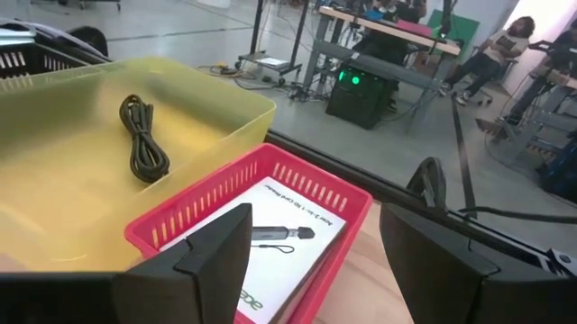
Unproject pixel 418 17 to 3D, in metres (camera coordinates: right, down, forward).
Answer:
(1.227, -1.396, 2.777)

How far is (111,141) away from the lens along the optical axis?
0.318 metres

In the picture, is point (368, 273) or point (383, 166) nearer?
point (368, 273)

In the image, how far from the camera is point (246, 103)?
1.165ft

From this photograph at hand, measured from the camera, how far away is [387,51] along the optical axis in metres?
2.917

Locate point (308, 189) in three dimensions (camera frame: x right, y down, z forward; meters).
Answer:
(0.017, 0.023, 0.269)

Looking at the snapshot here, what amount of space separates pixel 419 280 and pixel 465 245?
0.017 m

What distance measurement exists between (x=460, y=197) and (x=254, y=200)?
2272mm

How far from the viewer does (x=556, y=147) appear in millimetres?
2544

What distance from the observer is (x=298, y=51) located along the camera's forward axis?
11.609ft

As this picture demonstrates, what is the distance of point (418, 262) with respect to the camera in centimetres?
8.2

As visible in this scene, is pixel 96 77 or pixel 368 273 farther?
pixel 96 77

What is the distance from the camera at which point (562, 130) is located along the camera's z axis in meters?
2.492

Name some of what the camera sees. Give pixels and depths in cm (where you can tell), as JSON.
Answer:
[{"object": "black cable", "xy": [140, 144]}, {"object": "red basket", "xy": [297, 193], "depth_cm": 26.2}]

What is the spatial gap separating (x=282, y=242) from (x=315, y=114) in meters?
2.612

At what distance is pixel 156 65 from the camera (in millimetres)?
375

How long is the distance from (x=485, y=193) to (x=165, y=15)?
15.116 feet

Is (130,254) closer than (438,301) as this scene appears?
No
